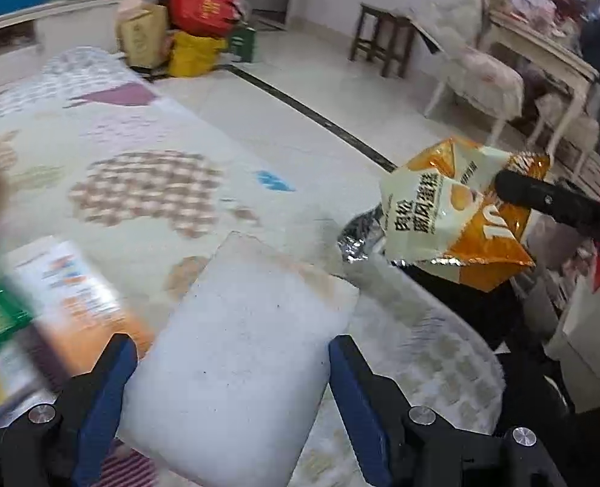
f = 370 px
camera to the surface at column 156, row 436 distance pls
About 90 mm

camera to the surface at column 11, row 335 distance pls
About 152 mm

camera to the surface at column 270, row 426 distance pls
About 100 mm

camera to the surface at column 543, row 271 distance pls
About 1092 mm

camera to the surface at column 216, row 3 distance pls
About 1586 mm

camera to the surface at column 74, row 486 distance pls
About 52 mm

